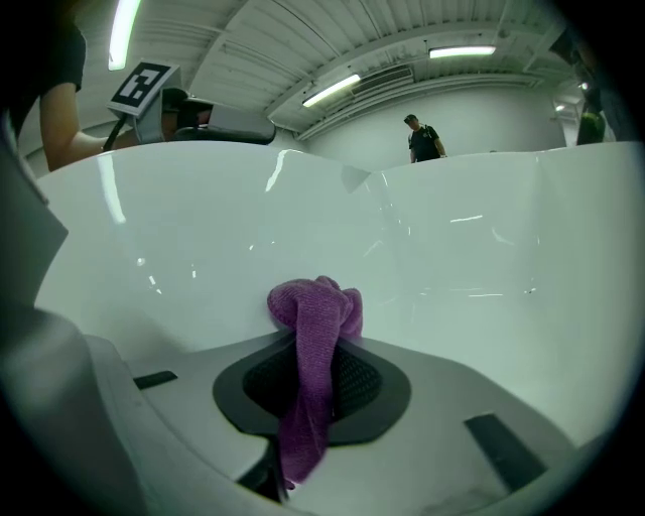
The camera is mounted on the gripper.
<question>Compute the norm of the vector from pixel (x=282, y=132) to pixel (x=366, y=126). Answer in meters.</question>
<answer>Approximately 2.01 m</answer>
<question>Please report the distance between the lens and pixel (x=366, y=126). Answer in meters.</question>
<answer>Approximately 2.86 m</answer>
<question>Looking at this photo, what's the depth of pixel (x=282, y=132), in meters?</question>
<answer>Approximately 3.11 m</answer>
